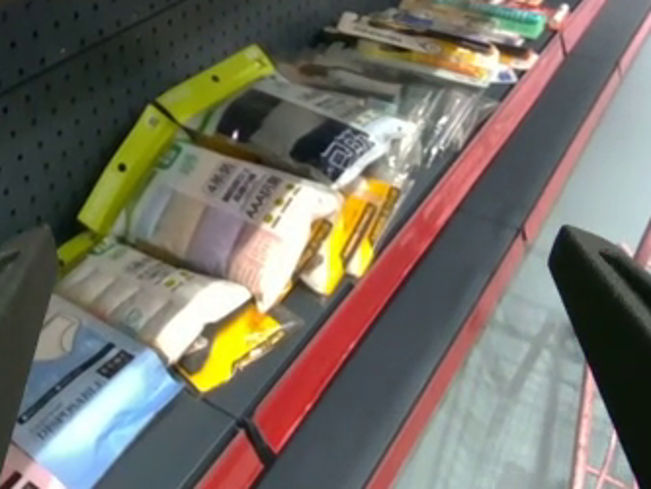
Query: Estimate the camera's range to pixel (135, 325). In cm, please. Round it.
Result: About 51 centimetres.
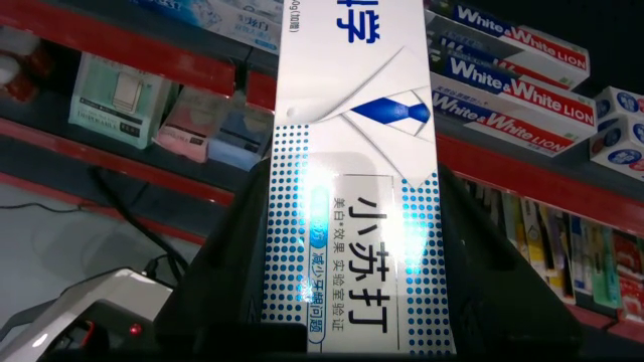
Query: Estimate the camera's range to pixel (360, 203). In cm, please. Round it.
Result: About 10 centimetres.
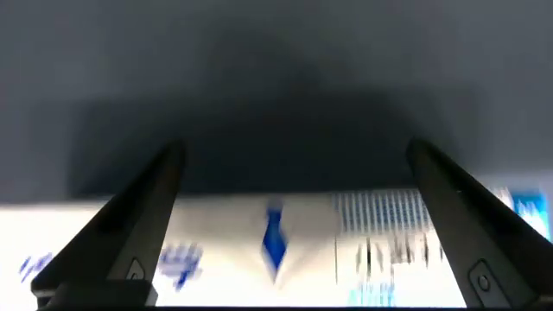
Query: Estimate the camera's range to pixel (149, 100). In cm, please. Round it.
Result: About 16 centimetres.
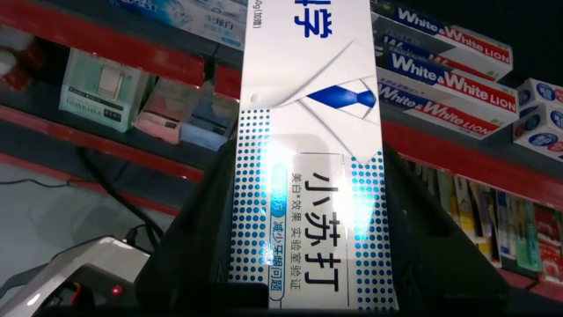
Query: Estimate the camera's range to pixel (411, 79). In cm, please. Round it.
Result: About 31 centimetres.
